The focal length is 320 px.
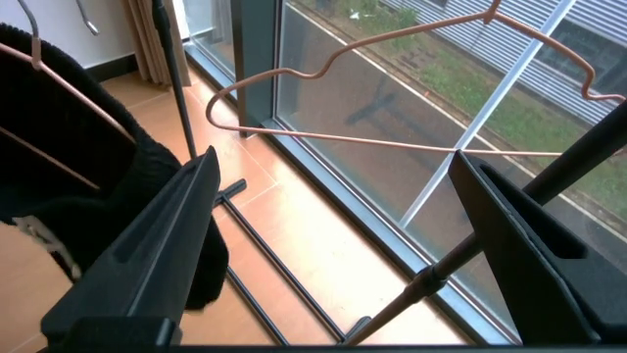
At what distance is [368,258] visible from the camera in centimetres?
122.2

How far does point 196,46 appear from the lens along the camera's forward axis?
1940 mm

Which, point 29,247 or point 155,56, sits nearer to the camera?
point 29,247

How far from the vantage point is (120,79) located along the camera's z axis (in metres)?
1.794

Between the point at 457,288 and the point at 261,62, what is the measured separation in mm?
1252

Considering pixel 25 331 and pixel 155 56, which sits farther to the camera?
pixel 155 56

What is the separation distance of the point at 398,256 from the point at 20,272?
1.311 meters

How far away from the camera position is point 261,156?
4.876 feet

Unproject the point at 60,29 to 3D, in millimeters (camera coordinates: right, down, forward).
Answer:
(-1299, -765, 1615)

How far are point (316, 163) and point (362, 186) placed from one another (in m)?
0.234

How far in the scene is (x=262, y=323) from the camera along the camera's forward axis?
115.7 cm

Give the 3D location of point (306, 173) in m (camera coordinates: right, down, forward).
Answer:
(-0.021, -0.019, 1.414)

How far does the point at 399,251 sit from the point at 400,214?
147mm

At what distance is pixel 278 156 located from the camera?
4.907 ft

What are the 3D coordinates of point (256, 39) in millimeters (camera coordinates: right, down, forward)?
(-238, -599, 1373)

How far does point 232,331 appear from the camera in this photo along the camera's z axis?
1.140 metres

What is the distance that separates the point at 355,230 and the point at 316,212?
174mm

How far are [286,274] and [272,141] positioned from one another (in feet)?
2.052

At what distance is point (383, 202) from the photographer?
50.89 inches

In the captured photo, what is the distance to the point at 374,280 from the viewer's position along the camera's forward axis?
1184 millimetres
